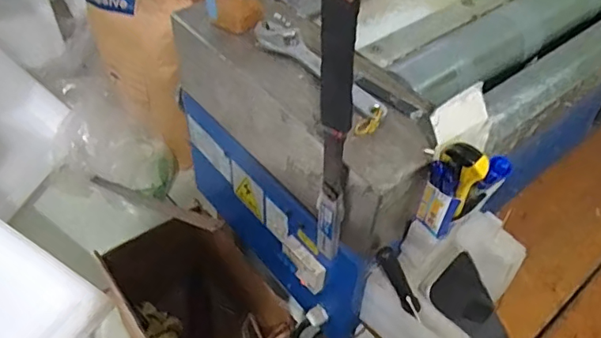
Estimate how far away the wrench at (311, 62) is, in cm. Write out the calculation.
Edge pixels: (258, 23), (388, 112)
True span across the line of sight ~ 16.5 cm
Span in pixels = sqrt((388 - 258)**2 + (112 - 23)**2) = 158 px
Focal length ~ 520 px
Distance from the camera = focal length * true span / span in pixels = 520 * 16.5 / 158 = 54.3 cm
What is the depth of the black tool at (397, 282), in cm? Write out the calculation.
Edge pixels: (381, 247), (416, 318)
True span across the line of sight ~ 8.2 cm
Span in pixels = sqrt((416 - 381)**2 + (318 - 247)**2) = 79 px
Distance from the camera = focal length * true span / span in pixels = 520 * 8.2 / 79 = 54.0 cm
